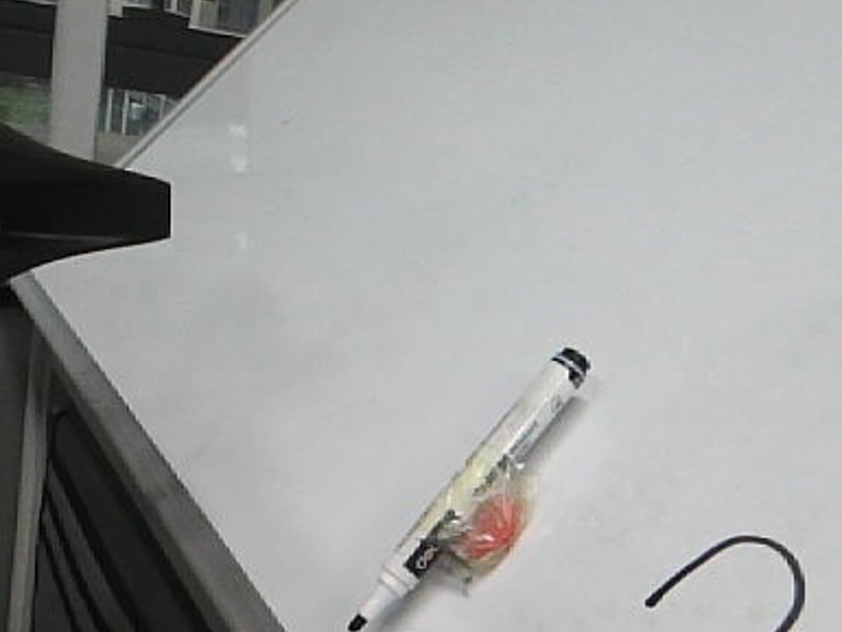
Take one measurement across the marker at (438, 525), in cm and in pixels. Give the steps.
Physical size ≈ 13.9 cm
Edges: (351, 631), (581, 355)
Size in the image = sqrt((581 - 351)^2 + (631 - 355)^2) = 359 px
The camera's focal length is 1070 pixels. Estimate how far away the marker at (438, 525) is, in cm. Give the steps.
Depth = focal length * physical size / size in the image = 1070 * 13.9 / 359 = 41.4 cm
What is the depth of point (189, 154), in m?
0.802
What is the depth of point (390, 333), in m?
0.530
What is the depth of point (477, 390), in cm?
46.9
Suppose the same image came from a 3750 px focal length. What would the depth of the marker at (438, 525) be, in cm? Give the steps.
Depth = focal length * physical size / size in the image = 3750 * 13.9 / 359 = 145.2 cm
